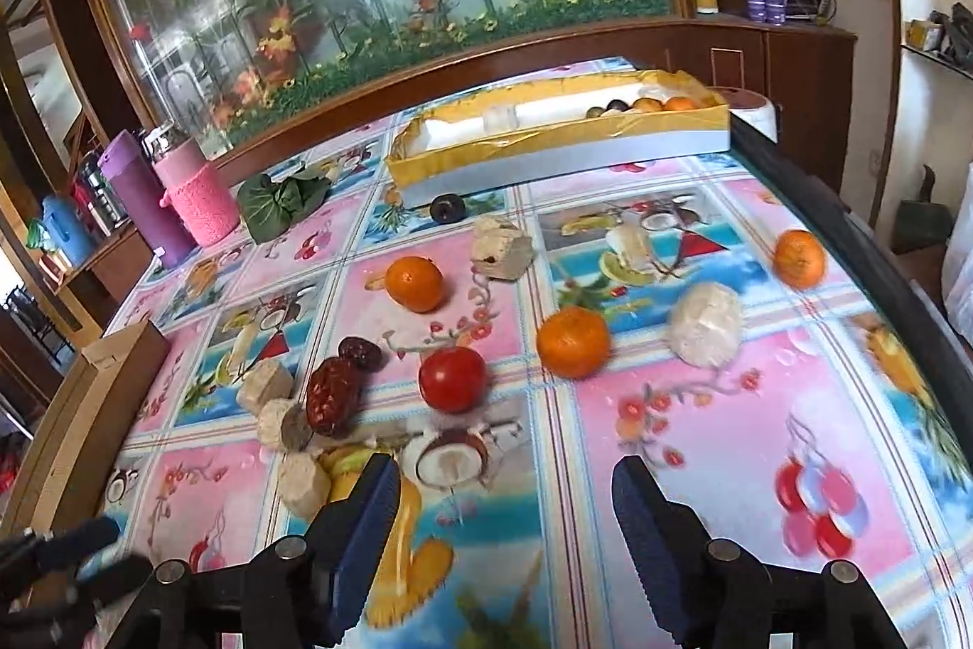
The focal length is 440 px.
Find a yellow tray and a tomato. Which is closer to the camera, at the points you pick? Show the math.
Yellow tray: pixel (561, 142), depth ~ 31.0 cm
Tomato: pixel (452, 378), depth ~ 19.1 cm
Comparison: 19.1 < 31.0
Closer: tomato
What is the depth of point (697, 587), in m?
0.064
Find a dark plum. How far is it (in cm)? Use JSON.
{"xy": [448, 207], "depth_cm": 31.6}
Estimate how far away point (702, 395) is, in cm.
17.7
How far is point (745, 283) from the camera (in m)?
0.212
